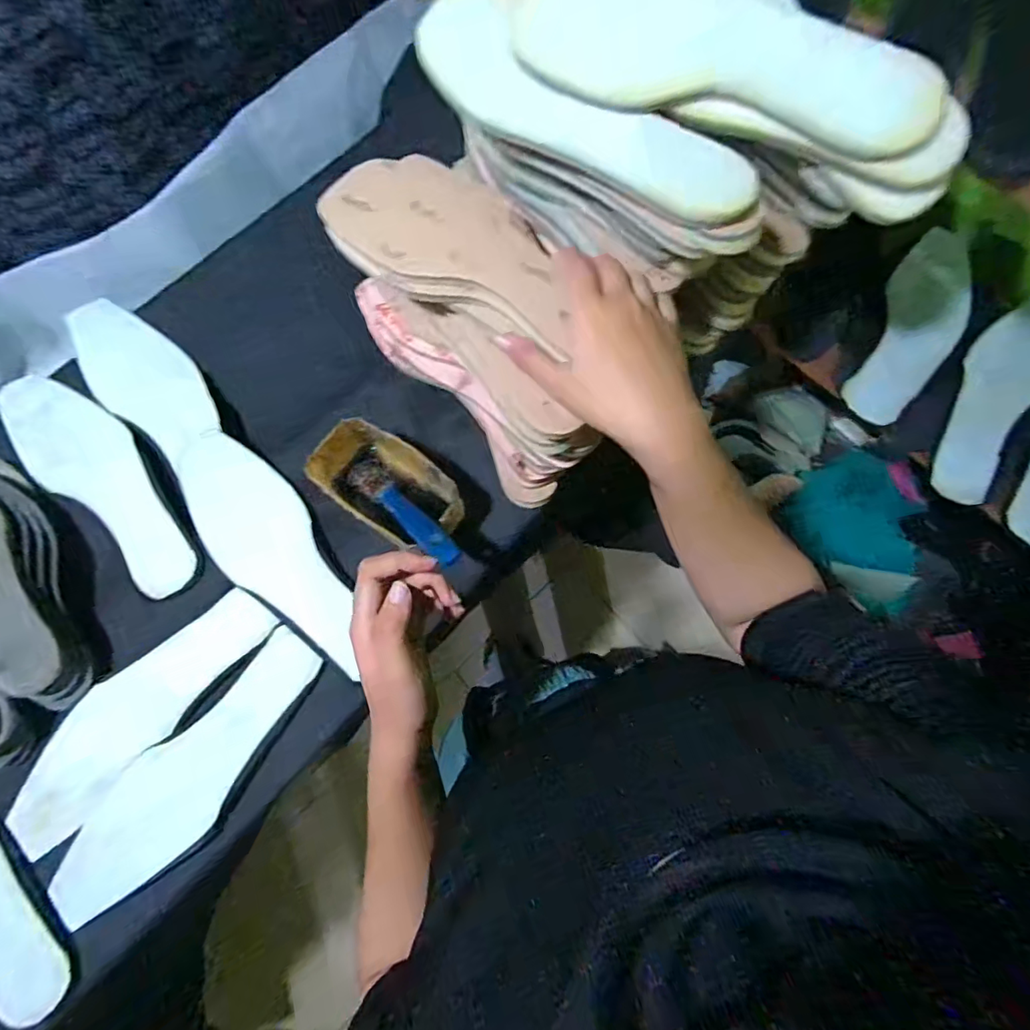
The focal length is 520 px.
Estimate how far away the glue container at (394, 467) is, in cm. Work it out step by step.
Edge pixels: (323, 438), (453, 533)
Physical size across the line of sight ≈ 14.2 cm
Size in the image = sqrt((453 - 323)^2 + (533 - 438)^2) = 161 px
Distance = focal length * physical size / size in the image = 520 * 14.2 / 161 = 45.9 cm
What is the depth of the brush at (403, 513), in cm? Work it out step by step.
Edge pixels: (355, 463), (457, 559)
Physical size across the line of sight ≈ 12.0 cm
Size in the image = sqrt((457 - 355)^2 + (559 - 463)^2) = 140 px
Distance = focal length * physical size / size in the image = 520 * 12.0 / 140 = 44.6 cm
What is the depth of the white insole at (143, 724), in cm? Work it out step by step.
Edge pixels: (247, 594), (11, 833)
Physical size across the line of sight ≈ 28.5 cm
Size in the image = sqrt((247 - 11)^2 + (833 - 594)^2) = 336 px
Distance = focal length * physical size / size in the image = 520 * 28.5 / 336 = 44.1 cm
